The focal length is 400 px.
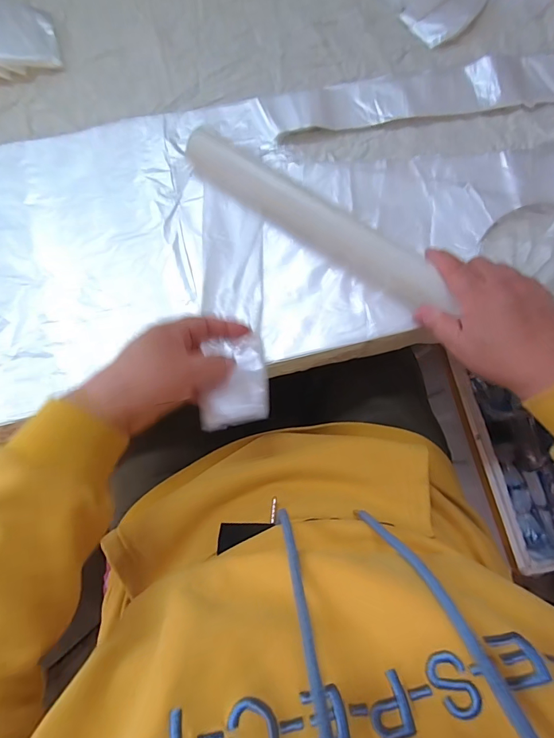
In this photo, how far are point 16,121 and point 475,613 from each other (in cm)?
61.1

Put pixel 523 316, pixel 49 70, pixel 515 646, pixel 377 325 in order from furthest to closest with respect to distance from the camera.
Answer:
1. pixel 49 70
2. pixel 377 325
3. pixel 523 316
4. pixel 515 646

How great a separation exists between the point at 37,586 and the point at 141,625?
69 mm

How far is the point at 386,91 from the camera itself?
18.06 inches

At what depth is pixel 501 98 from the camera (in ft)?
1.500

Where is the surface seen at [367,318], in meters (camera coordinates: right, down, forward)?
(0.090, -0.051, 0.402)

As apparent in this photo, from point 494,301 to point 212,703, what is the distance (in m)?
0.332

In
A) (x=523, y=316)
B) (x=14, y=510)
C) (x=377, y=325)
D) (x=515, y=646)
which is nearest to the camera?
(x=515, y=646)

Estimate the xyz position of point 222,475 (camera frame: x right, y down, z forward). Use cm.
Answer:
(-5.5, 10.7, 40.1)

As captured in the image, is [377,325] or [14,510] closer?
[14,510]

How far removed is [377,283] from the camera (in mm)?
411

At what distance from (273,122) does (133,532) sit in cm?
44.4

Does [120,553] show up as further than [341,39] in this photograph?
No

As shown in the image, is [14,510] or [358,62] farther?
[358,62]

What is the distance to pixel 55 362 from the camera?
15.51 inches

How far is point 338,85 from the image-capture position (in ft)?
1.529

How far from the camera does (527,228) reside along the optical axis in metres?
0.427

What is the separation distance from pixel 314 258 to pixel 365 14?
12.83 inches

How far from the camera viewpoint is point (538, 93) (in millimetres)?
460

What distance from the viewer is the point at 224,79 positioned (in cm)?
47.1

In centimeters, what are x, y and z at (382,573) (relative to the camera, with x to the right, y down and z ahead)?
(5.9, 11.5, 22.7)

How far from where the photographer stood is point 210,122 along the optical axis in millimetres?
442

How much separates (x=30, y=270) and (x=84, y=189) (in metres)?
0.102
